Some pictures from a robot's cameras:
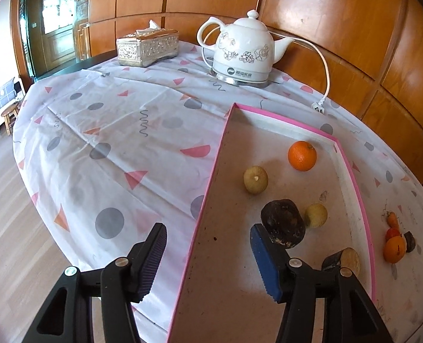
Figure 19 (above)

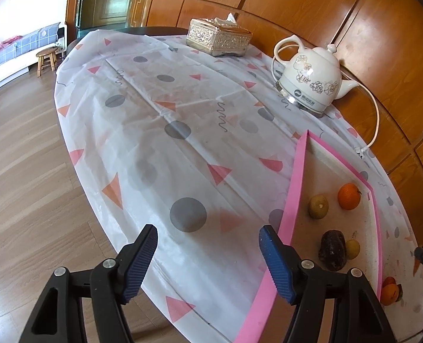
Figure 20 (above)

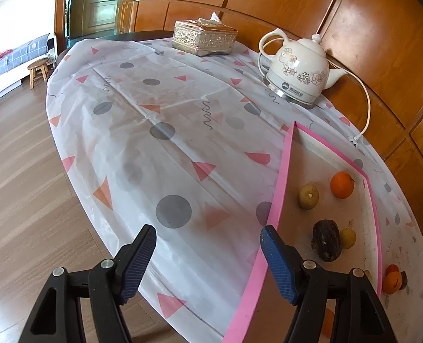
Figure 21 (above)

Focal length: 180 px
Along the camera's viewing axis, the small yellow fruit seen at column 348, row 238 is 16.0 cm out.
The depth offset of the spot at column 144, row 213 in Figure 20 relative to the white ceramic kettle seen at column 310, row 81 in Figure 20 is -18.9 cm.
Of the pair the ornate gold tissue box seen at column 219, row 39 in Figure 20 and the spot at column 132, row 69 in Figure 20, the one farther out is the ornate gold tissue box seen at column 219, row 39 in Figure 20.
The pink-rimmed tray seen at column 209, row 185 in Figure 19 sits 15.4 cm from the camera.
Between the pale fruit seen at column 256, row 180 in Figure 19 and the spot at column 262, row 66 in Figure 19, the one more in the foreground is the pale fruit seen at column 256, row 180 in Figure 19.
